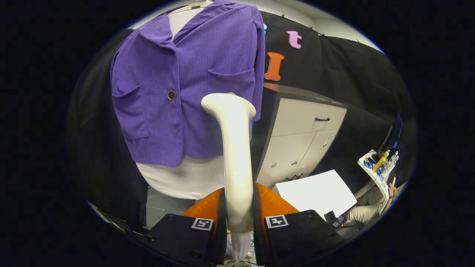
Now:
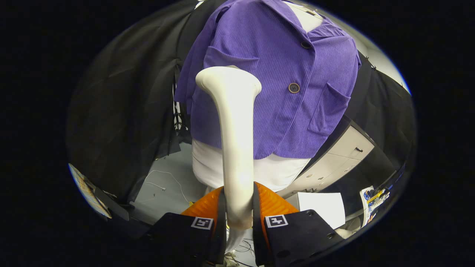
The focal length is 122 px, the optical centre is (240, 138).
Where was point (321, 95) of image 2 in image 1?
[207, 85]
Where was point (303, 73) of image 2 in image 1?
[173, 78]
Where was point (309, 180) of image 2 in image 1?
[279, 169]
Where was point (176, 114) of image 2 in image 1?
hidden
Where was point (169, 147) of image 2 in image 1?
hidden
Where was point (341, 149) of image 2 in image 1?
[292, 127]
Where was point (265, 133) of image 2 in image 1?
[169, 142]
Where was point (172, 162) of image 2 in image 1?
hidden
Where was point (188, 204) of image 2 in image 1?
hidden
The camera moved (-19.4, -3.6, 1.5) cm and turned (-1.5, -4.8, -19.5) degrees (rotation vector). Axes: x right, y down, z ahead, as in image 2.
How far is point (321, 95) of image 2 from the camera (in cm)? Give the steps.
In image 1: (207, 85)
Lens distortion: too large to triangulate
Depth by eye ≈ 22.4 cm
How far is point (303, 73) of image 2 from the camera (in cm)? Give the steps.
In image 1: (173, 78)
Lens distortion: too large to triangulate
Depth by eye ≈ 18.9 cm
